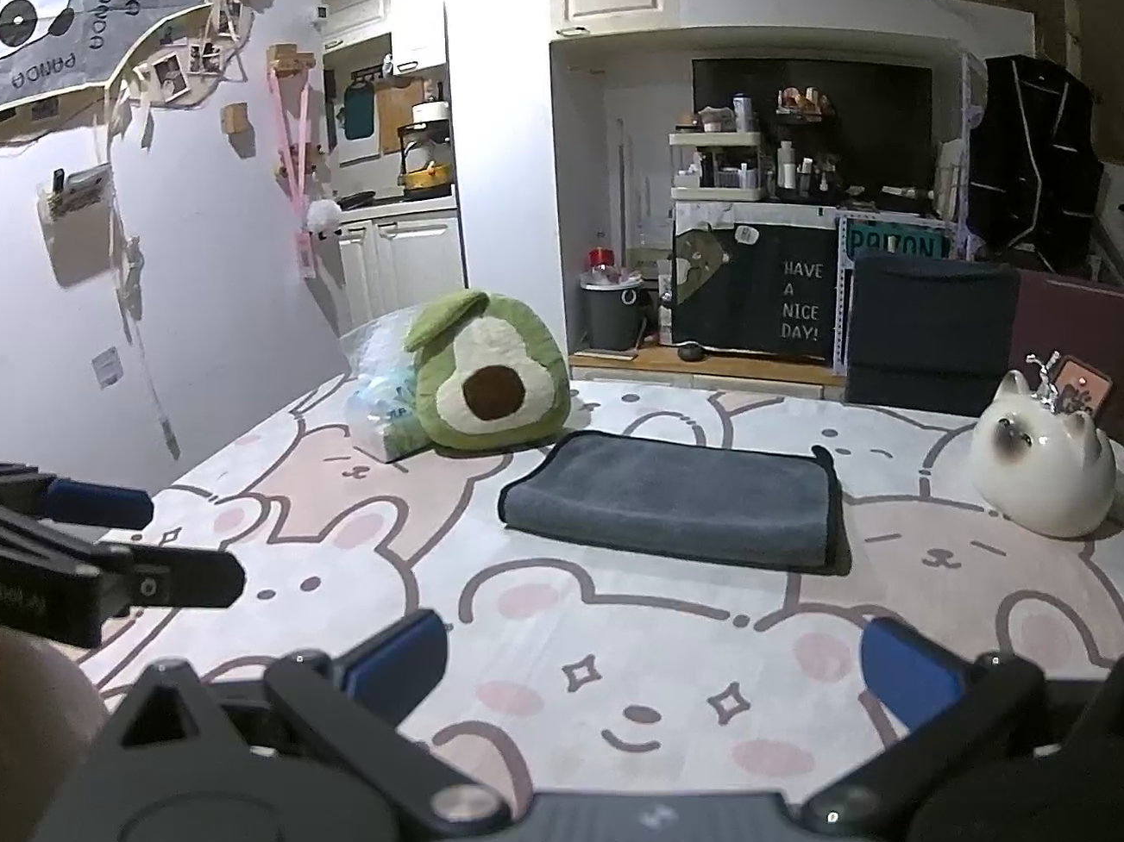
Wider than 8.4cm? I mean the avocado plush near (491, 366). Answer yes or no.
Yes.
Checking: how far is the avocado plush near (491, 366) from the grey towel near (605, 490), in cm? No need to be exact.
Roughly 20cm in a straight line.
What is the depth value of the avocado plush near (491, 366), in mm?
About 686mm from the camera.
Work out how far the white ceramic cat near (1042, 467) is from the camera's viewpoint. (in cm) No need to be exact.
I'd say 51cm.
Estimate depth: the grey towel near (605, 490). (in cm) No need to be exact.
It's 61cm away.
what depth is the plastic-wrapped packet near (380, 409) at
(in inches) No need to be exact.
Estimated at 27in.
